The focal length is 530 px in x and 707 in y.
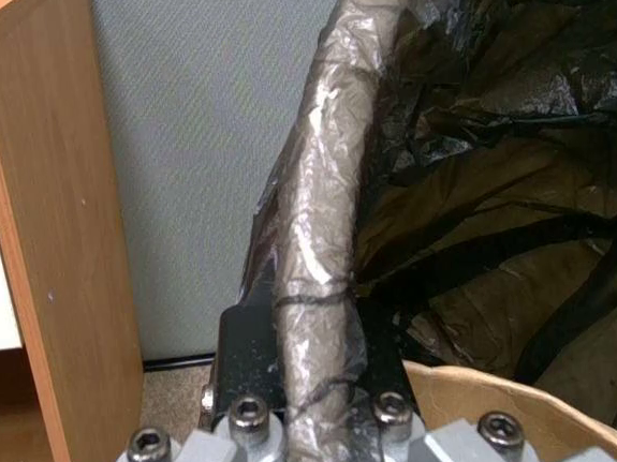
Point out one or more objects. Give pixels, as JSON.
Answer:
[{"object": "black liner", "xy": [597, 72]}]

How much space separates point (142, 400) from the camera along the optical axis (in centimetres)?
67.7

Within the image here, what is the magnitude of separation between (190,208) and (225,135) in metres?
0.09

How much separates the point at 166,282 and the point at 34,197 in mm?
349

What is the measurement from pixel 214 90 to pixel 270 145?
83 millimetres

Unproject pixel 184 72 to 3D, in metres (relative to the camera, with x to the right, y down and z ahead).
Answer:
(-0.131, -0.125, 0.550)

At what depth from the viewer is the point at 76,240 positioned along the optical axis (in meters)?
0.42

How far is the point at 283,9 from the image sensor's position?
0.53 meters

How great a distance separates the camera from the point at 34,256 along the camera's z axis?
0.33 meters

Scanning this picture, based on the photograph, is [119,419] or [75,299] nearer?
[75,299]

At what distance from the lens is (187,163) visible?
0.60 meters

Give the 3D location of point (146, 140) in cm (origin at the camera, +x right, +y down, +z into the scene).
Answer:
(-18.1, -7.6, 58.1)

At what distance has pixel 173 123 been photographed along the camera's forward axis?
576mm

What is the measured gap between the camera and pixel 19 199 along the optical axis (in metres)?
0.31

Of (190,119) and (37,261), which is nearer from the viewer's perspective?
(37,261)

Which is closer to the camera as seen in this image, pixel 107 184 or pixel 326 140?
pixel 326 140

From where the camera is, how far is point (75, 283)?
409 mm

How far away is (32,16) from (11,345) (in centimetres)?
16.8
